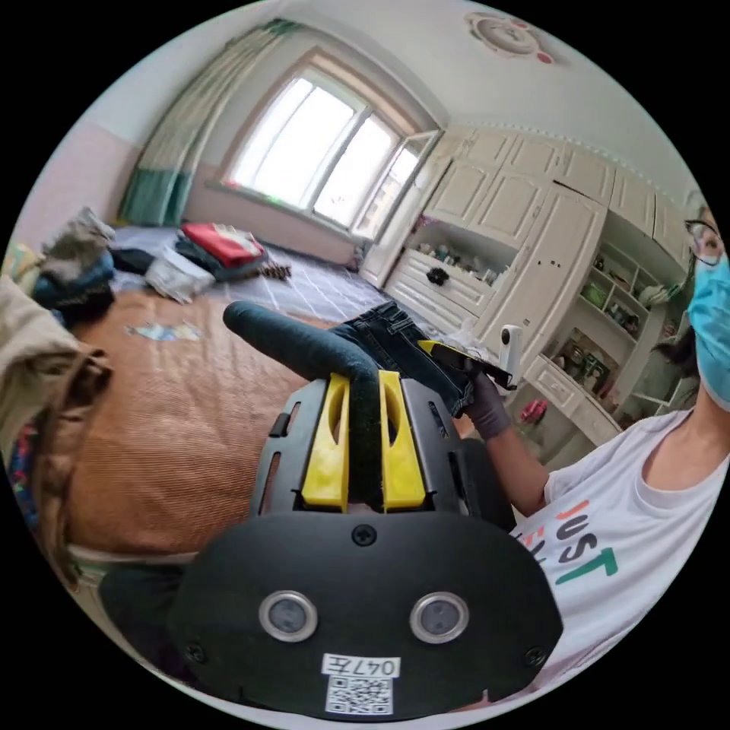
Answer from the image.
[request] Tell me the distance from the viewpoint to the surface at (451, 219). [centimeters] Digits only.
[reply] 218.4
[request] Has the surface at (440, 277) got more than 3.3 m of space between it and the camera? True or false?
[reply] False
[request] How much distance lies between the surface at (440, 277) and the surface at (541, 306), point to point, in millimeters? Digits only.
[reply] 1172
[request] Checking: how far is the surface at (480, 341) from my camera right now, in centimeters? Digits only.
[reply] 206.3
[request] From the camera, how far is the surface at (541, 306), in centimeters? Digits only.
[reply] 162.0
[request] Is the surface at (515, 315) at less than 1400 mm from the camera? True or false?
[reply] False
